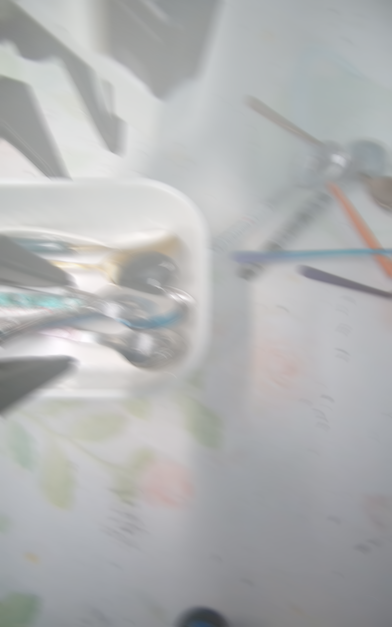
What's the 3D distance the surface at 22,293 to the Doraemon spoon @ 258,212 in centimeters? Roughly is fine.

24 centimetres

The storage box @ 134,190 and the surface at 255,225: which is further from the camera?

The surface at 255,225

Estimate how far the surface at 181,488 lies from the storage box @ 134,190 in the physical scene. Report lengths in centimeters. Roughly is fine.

26 centimetres

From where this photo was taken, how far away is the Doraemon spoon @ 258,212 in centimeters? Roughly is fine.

24 centimetres

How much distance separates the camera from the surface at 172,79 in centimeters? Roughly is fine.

9 centimetres

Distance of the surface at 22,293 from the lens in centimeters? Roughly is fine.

21 centimetres

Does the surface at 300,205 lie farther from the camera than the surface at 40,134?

Yes

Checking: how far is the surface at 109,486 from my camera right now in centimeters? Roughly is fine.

21 centimetres

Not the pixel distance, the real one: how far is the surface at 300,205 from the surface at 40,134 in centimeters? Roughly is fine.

22 centimetres

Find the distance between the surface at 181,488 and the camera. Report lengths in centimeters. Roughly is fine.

21 centimetres

